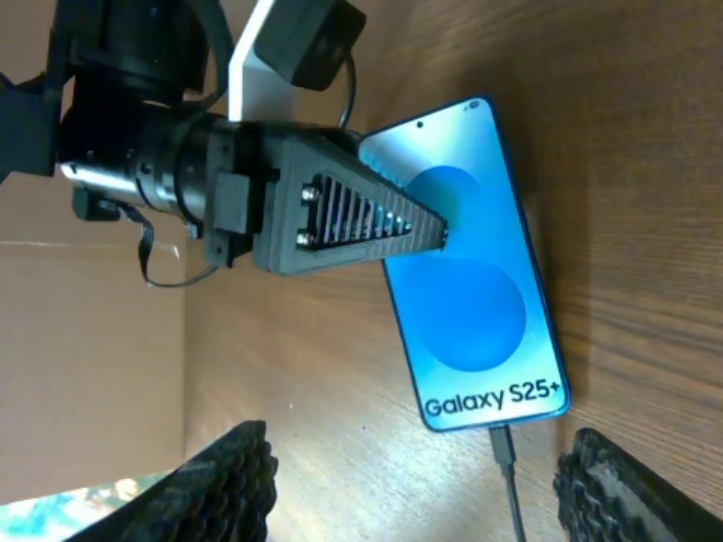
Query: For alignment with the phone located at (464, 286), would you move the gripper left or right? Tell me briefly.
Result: Right for the phone located at (464, 286).
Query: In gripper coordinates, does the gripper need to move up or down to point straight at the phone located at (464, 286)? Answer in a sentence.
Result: Move the gripper down.
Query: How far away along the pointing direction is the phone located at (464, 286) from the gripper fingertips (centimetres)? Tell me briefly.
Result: About 14.2 cm, forward only.
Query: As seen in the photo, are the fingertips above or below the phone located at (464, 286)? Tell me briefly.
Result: The fingertips appear below the phone located at (464, 286) in the photo.
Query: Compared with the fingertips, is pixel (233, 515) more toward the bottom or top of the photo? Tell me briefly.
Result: Pixel (233, 515) is closer to the bottom edge than the fingertips.
